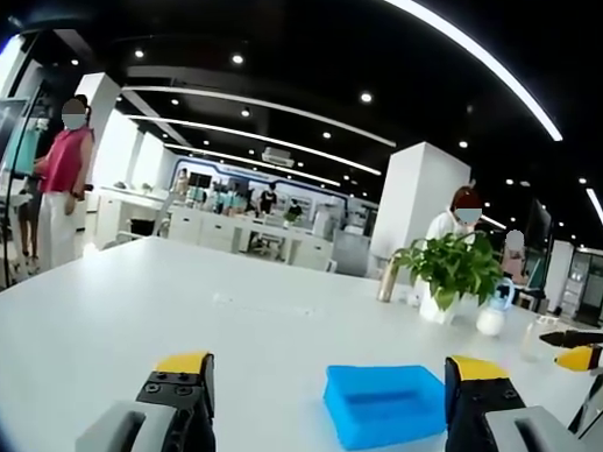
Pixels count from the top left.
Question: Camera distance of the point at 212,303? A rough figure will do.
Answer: 0.54 m

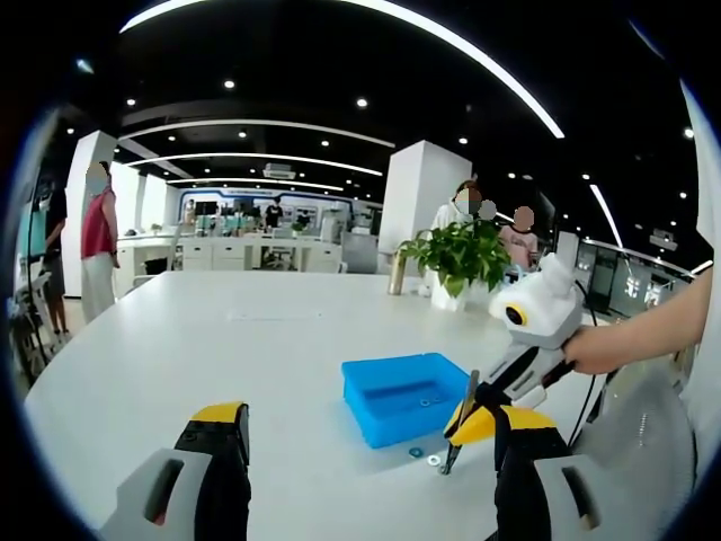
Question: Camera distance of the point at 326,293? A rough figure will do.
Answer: 0.83 m

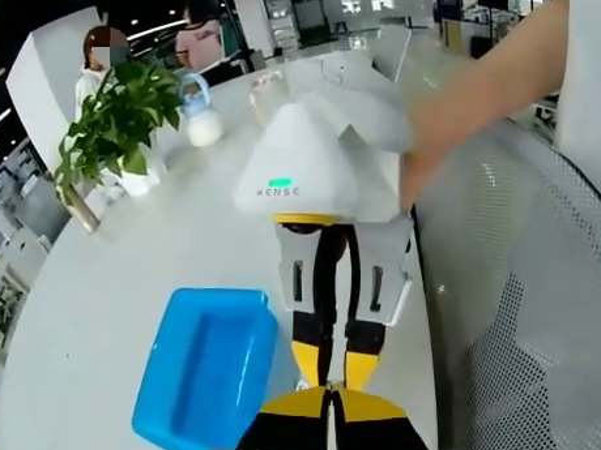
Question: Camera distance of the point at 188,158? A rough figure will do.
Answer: 0.70 m

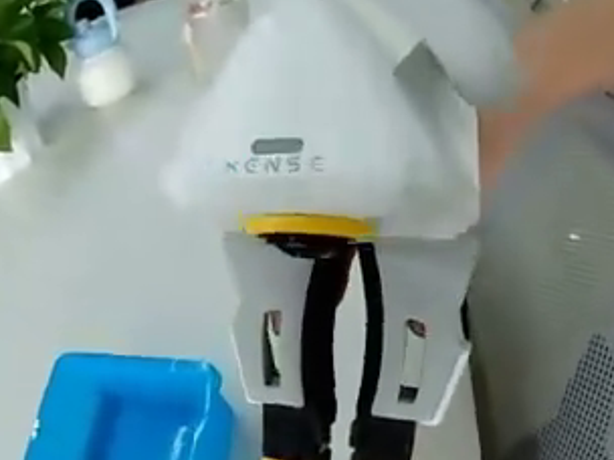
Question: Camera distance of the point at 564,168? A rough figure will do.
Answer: 0.26 m

